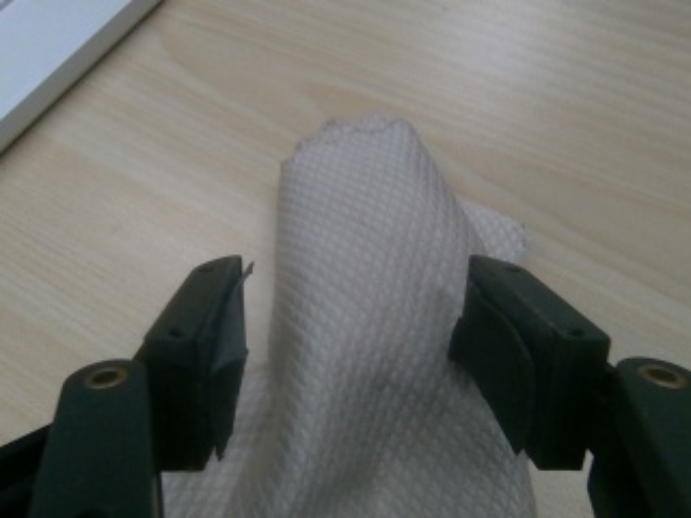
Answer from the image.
the spot at <407, 134> distance from lens: 15 centimetres
distance between the spot at <407, 134> and the spot at <214, 70>: 9 centimetres
depth order the spot at <499, 298> vs the spot at <85, 91> - farther: The spot at <85, 91>
which farther the spot at <666, 430> vs the spot at <482, 283>: The spot at <482, 283>
